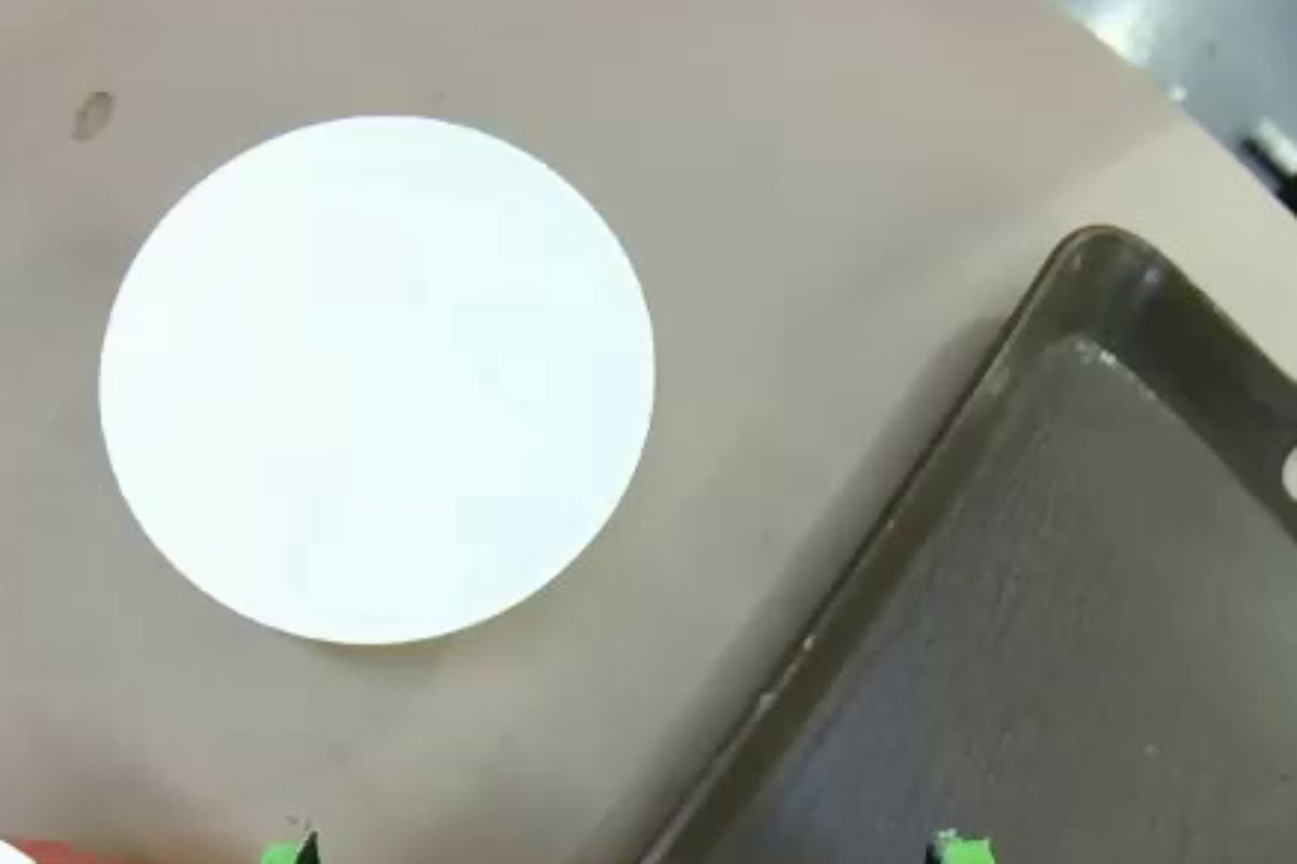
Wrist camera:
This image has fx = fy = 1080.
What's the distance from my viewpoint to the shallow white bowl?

8.5 inches

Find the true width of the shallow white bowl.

4.5 inches

